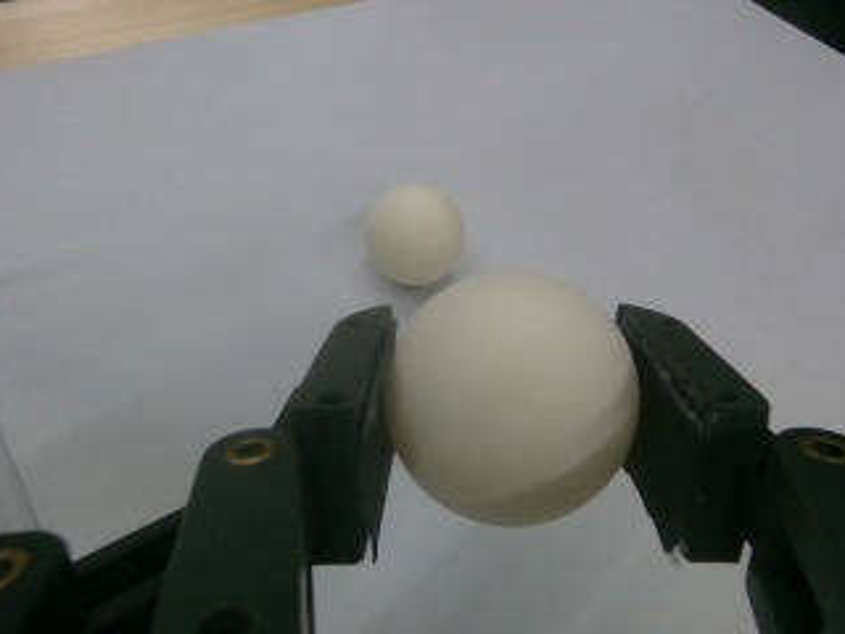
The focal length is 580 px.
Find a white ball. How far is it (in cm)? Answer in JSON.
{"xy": [415, 220], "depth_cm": 21.3}
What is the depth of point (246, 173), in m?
0.26
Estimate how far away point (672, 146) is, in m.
0.33
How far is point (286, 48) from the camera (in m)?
0.32
